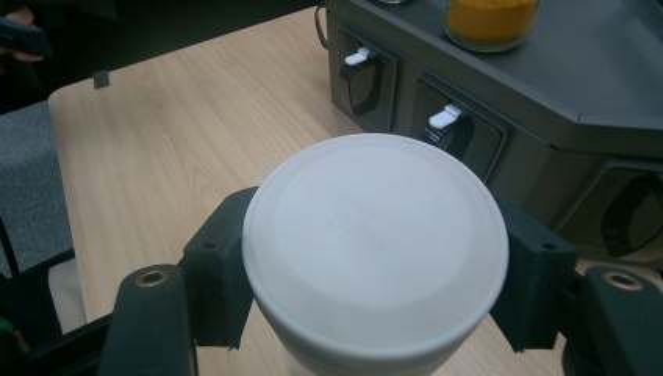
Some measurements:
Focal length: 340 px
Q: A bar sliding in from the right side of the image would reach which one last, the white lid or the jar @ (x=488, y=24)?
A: the white lid
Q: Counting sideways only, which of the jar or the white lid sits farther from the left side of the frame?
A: the jar
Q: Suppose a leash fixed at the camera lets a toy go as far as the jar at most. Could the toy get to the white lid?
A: yes
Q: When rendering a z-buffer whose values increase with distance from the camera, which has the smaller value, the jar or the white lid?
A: the white lid
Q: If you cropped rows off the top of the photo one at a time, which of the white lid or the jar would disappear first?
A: the jar
